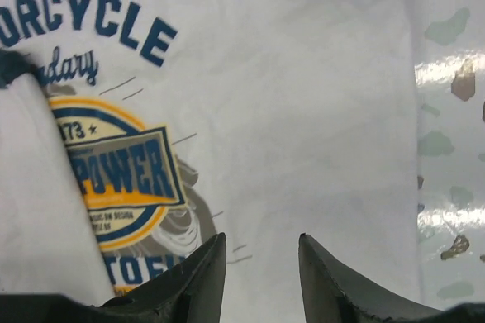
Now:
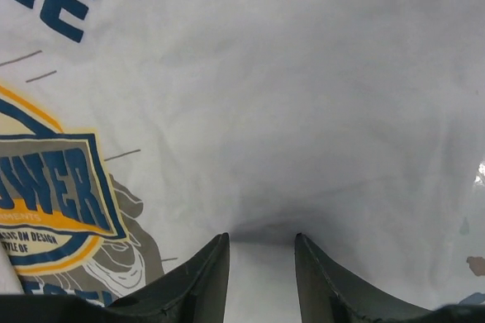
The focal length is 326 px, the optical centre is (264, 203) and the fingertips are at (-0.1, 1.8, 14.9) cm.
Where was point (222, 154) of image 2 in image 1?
[252, 129]
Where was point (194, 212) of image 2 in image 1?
[234, 175]
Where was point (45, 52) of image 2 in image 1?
[138, 77]
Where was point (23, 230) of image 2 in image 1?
[108, 212]
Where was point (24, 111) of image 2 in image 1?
[119, 118]
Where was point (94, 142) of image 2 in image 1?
[165, 132]
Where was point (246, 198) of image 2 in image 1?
[269, 160]
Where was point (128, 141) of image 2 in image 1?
[188, 128]
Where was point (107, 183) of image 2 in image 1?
[173, 162]
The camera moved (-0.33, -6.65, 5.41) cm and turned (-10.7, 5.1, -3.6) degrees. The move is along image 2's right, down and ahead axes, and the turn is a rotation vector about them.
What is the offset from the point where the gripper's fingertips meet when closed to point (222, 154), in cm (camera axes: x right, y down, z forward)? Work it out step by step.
Match in image 1: (252, 129)
Lens distortion: small
With the camera's turn undone = (252, 129) rotated by (10.7, -5.1, 3.6) degrees = (228, 59)
Shift in y = 59 - 154 = -95 px
Pixels from centre = 59 - 203 = -144 px
Depth = (focal length * move down - pixels from centre * move ahead) / shift = (326 * (-6.65) - (-144) * 5.41) / (-95) = (-2167.9 - (-779.04)) / (-95) = -1388.86 / (-95) = 14.6 cm
Right of the camera = (x - centre x) * depth / focal length = (222 - 264) * 14.6 / 326 = -1.9 cm
Down from the camera = (y - centre y) * depth / focal length = (154 - 203) * 14.6 / 326 = -2.2 cm
From the fingertips = (right, down, depth) - fingertips = (-1.9, -2.2, 14.6) - (-0.1, 1.8, 14.9) = (-1.8, -4.0, -0.3) cm
Would the fingertips close on that exact spot? no
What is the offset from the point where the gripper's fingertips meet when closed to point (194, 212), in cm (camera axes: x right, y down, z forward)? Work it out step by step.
Match in image 1: (234, 175)
Lens distortion: small
With the camera's turn undone = (234, 175) rotated by (10.7, -5.1, 3.6) degrees = (207, 108)
Shift in y = 108 - 212 = -104 px
Pixels from centre = 108 - 203 = -95 px
Depth = (focal length * move down - pixels from centre * move ahead) / shift = (326 * (-6.65) - (-95) * 5.41) / (-104) = (-2167.9 - (-513.95)) / (-104) = -1653.95 / (-104) = 15.9 cm
Right of the camera = (x - centre x) * depth / focal length = (194 - 264) * 15.9 / 326 = -3.4 cm
Down from the camera = (y - centre y) * depth / focal length = (212 - 203) * 15.9 / 326 = 0.4 cm
From the fingertips = (right, down, depth) - fingertips = (-3.4, 0.4, 15.9) - (-0.1, 1.8, 14.9) = (-3.3, -1.4, 1.0) cm
Would the fingertips close on that exact spot? no
